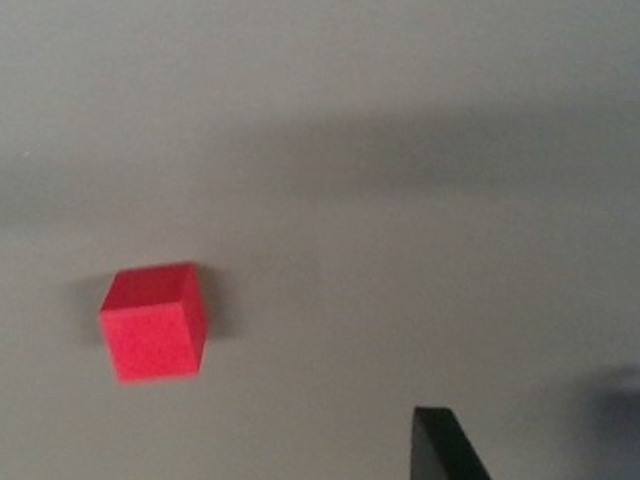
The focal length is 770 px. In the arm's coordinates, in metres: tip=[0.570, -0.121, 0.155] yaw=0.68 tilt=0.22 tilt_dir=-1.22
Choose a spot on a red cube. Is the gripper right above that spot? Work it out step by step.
Red cube: pixel (153, 309)
Spot straight below the gripper: (236, 204)
Gap right in the image: about -0.031 m
Gap up in the image: about -0.034 m
Image right, in the arm's axes = (cos(yaw), sin(yaw)) = (cos(0.68), sin(0.68)) = (0.778, 0.629)
Image up, in the arm's axes = (-sin(yaw), cos(yaw)) = (-0.629, 0.778)
Move = gap right * image right + gap up * image up = -0.031 * (0.778, 0.629) + (-0.034) * (-0.629, 0.778) = (-0.003, -0.046) m
Target = tip + move = (0.570, -0.121) + (-0.003, -0.046) = (0.567, -0.167) m
Length of the move = sqrt((-0.003)^2 + (-0.046)^2) = 0.046 m
Lined up (within 0.02 m)? 0.046 >= 0.02, so no
